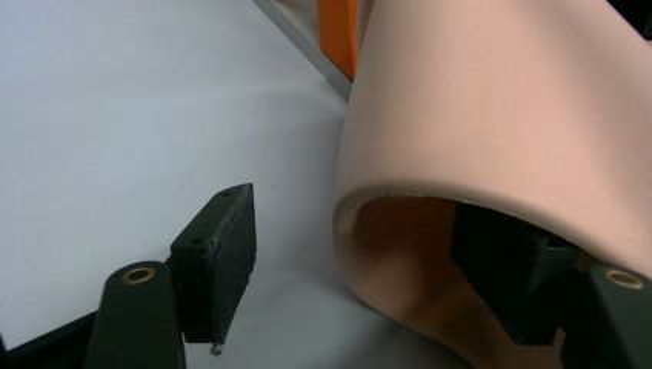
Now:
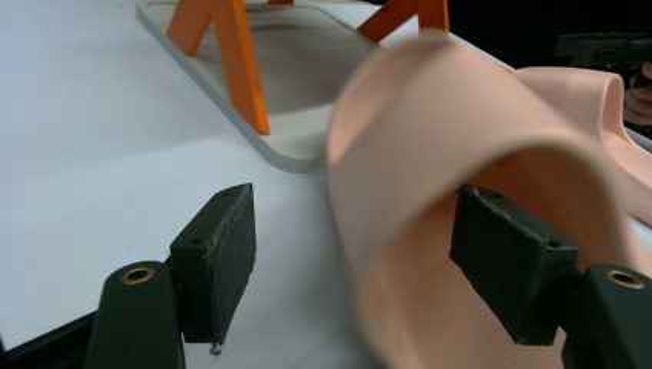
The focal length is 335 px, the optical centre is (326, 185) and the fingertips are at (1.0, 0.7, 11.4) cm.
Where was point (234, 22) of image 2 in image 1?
out of view
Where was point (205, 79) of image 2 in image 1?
[290, 22]
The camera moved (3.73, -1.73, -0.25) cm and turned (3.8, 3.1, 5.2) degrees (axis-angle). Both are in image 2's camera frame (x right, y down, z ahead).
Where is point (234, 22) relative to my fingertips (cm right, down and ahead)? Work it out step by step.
Match in image 1: out of view, so can't triangulate
Depth by eye ≈ 19.5 cm
Right of the camera = (x - centre x) × depth / focal length = (234 - 326) × 19.5 / 335 = -5.4 cm
Down from the camera = (y - centre y) × depth / focal length = (22 - 185) × 19.5 / 335 = -9.5 cm
Offset = (right, down, depth) - fingertips = (-5.4, -9.5, 19.5) - (1.0, 0.7, 11.4) = (-6.4, -10.2, 8.1) cm
Between the fingers? no
